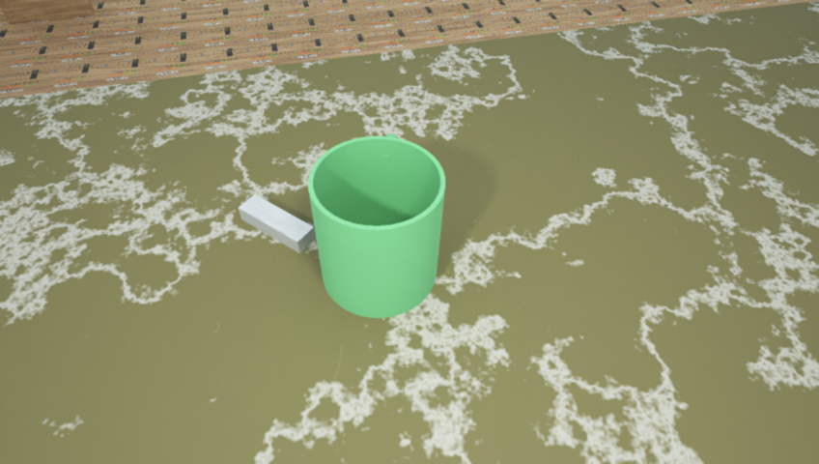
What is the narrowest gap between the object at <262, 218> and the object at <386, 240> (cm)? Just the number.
2
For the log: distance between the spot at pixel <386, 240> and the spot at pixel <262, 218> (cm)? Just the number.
15
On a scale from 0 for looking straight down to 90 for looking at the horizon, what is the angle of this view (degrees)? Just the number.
42
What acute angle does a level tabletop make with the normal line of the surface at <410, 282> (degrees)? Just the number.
0
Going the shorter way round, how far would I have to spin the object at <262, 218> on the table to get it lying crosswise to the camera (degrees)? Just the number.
34
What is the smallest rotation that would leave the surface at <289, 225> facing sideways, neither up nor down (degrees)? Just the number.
90
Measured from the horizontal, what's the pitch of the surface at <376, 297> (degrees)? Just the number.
90
